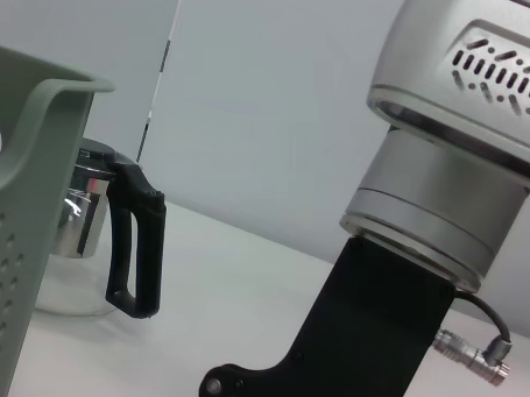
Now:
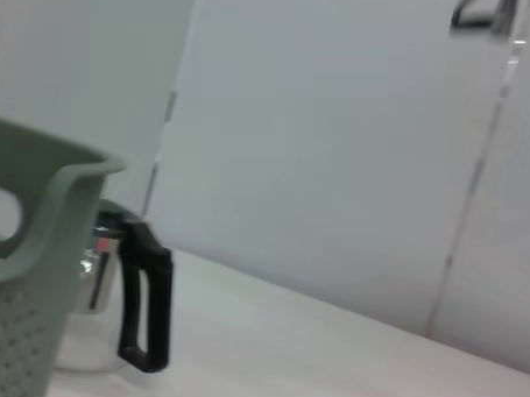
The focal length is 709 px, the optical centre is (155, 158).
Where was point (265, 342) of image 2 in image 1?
[255, 294]
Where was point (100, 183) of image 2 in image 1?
[86, 101]
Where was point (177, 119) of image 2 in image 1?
[172, 69]
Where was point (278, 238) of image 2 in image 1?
[272, 192]
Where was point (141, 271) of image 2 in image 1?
[131, 214]
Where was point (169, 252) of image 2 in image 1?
[161, 195]
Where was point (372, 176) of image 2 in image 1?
[370, 130]
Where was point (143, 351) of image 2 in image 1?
[132, 295]
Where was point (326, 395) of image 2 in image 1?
hidden
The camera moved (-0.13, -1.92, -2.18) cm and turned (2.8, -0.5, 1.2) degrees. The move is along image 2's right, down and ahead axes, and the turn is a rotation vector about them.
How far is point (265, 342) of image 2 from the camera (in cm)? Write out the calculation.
Same point in image 1: (255, 294)
Lens distortion: small
Without the rotation = (255, 294) rotated by (-2.8, 0.5, -1.2) degrees = (266, 328)
Shift in y = 328 - 342 = -14 px
Pixels from centre = 328 - 158 = 170 px
Depth = (focal length * move down - pixels from centre * move ahead) / shift = (709 * (-1.92) - 170 * (-2.18)) / (-14) = (-1361.28 - (-370.6)) / (-14) = -990.68 / (-14) = 70.8 cm
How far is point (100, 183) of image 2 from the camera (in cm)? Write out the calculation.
Same point in image 1: (86, 101)
Lens distortion: small
Without the rotation = (86, 101) rotated by (-2.8, 0.5, -1.2) degrees = (92, 137)
Shift in y = 137 - 183 = -46 px
Pixels from centre = 137 - 158 = -21 px
Depth = (focal length * move down - pixels from centre * move ahead) / shift = (709 * (-1.92) - (-21) * (-2.18)) / (-46) = (-1361.28 - 45.78) / (-46) = -1407.06 / (-46) = 30.6 cm
